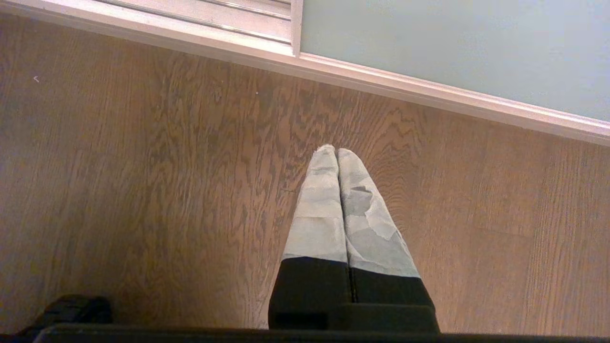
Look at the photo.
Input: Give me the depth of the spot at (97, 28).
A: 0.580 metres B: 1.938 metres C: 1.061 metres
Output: A
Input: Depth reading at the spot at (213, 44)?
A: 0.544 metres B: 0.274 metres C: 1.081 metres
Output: A
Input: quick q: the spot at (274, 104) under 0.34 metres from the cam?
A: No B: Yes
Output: A
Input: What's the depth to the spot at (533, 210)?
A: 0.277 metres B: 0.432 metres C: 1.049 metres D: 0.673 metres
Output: D
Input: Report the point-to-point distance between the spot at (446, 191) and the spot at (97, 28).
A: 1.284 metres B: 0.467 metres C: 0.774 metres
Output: C
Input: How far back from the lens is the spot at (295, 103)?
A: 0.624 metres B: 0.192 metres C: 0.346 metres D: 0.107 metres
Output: A
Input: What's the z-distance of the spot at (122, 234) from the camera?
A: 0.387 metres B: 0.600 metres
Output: B
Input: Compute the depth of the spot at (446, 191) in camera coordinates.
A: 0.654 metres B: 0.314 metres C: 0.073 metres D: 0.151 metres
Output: A
